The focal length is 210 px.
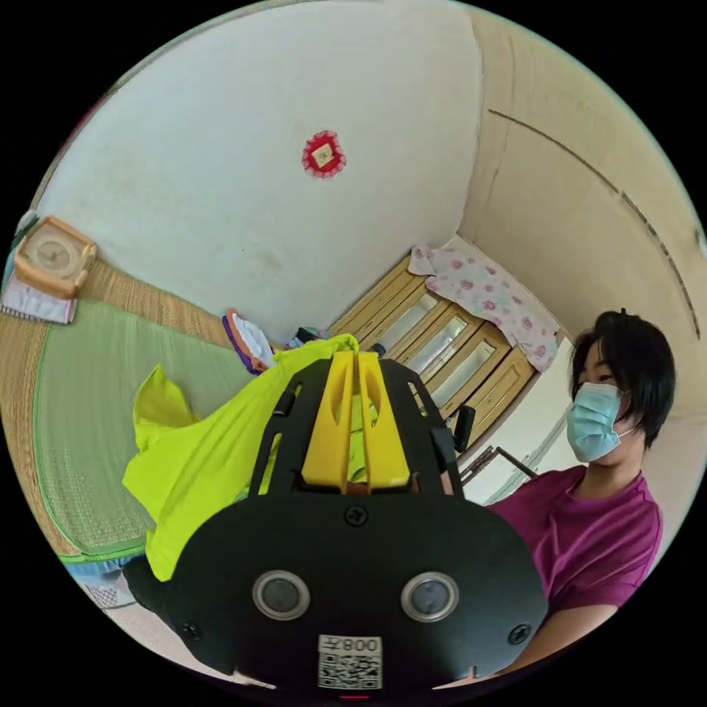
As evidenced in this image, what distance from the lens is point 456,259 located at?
2409mm

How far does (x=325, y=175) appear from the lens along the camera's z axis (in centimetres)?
107.6

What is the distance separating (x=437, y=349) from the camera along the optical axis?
2449 mm

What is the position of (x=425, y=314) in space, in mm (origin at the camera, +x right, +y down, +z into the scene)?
(882, -583, 2511)

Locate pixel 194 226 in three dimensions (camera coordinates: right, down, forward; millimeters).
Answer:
(-915, -752, 802)

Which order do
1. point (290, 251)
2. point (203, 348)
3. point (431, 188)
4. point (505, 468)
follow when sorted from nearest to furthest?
point (203, 348) → point (290, 251) → point (431, 188) → point (505, 468)

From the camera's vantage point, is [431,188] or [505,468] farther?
[505,468]

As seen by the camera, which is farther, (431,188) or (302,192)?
(431,188)

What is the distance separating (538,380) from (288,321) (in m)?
3.054

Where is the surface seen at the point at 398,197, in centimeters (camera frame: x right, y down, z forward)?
(41.0, -158.6, 162.7)

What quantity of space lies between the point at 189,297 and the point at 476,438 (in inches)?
123.91

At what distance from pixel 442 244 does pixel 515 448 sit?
127.68 inches

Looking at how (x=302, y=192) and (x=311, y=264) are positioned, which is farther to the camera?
(x=311, y=264)

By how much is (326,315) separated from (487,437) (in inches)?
98.11

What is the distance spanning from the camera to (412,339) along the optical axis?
251.3cm

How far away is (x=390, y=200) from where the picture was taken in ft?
5.325

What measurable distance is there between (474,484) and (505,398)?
1.223 meters

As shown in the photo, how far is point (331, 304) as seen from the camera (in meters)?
2.422

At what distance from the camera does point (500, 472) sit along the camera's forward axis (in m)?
2.114

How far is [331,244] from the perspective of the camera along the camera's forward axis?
1661mm

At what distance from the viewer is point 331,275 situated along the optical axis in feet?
6.580

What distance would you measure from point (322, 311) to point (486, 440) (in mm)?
2513

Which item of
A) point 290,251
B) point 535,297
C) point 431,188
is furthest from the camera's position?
point 535,297
